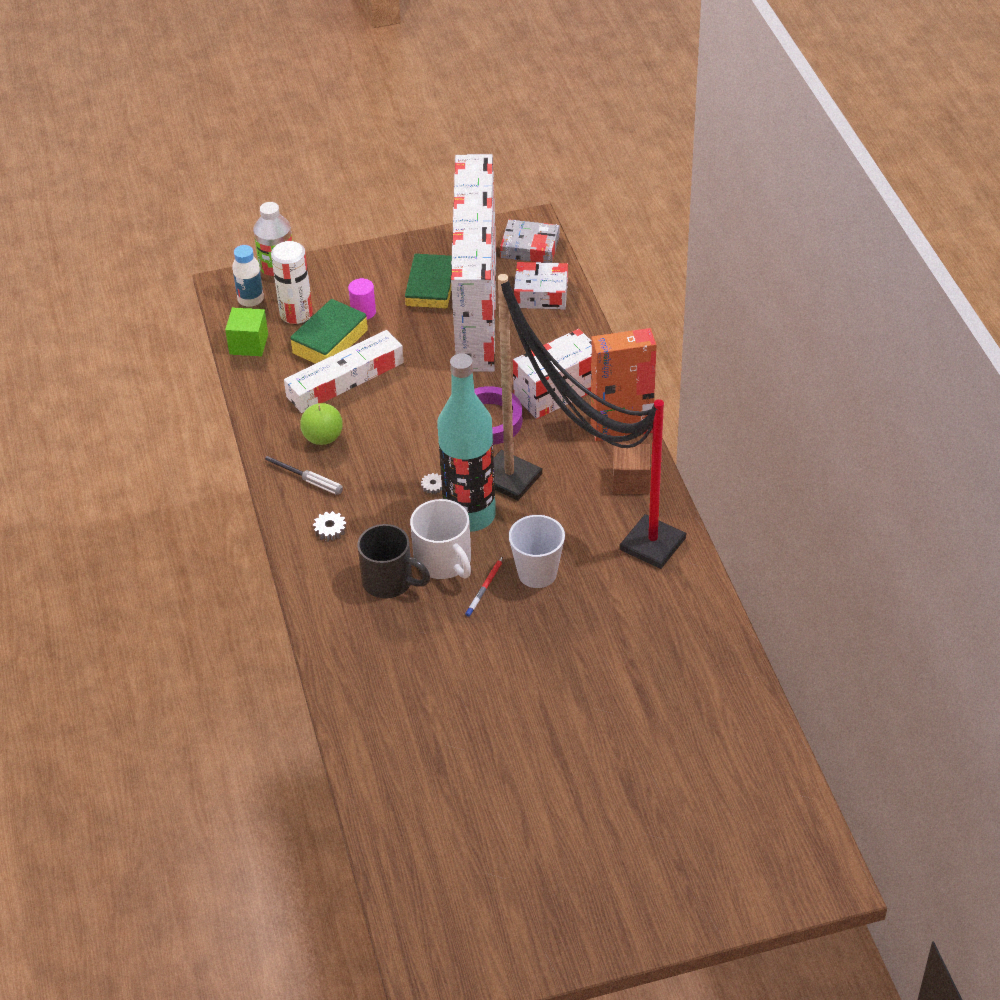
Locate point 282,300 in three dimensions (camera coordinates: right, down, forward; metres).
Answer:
(-0.344, -0.316, 3.174)

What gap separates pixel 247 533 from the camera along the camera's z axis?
13.369 feet

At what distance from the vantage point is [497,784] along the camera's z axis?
259.3 cm

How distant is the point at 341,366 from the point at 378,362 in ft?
0.196

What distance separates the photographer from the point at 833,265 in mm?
2885

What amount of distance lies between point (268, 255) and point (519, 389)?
498 mm

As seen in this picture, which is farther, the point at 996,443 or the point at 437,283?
the point at 437,283

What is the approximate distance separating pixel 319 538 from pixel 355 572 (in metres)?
0.084

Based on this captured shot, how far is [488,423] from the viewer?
109.11 inches

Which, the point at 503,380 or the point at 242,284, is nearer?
the point at 503,380

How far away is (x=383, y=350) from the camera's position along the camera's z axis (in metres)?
3.105

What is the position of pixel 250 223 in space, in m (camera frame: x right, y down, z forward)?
(-0.591, -0.655, 4.752)

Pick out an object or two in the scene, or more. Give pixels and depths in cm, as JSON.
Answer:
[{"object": "box", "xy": [623, 375], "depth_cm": 292.2}, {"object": "mug", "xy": [388, 562], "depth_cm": 275.9}]

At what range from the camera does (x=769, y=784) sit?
258.1cm

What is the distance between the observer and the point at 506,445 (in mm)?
2905

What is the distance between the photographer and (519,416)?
3.019 metres

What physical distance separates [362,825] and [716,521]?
1414 millimetres
